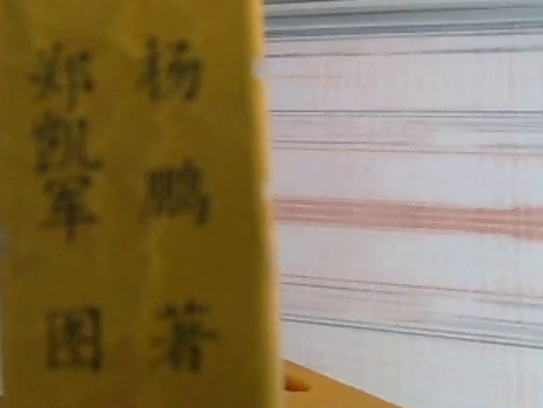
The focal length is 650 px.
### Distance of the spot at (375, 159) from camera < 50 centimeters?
No

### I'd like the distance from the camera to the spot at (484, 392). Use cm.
~66.2 centimeters

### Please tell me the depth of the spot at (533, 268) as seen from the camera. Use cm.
~68.4 centimeters

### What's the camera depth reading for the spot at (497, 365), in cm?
~66.7 centimeters

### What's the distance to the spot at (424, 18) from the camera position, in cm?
~76.6 centimeters

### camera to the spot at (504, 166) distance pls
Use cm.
~71.4 centimeters

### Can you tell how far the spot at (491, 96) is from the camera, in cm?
~73.5 centimeters

